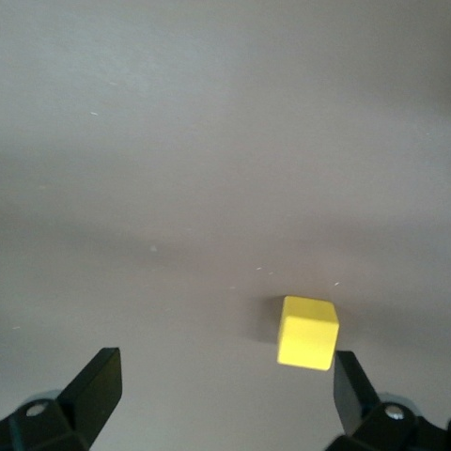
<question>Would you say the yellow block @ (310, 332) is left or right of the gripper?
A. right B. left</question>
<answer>A</answer>
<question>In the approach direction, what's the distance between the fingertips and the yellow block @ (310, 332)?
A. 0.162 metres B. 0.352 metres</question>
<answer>A</answer>
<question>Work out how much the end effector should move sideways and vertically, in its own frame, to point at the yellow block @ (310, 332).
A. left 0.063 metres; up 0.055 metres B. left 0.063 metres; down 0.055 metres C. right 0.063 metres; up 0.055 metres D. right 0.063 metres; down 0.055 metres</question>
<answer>D</answer>
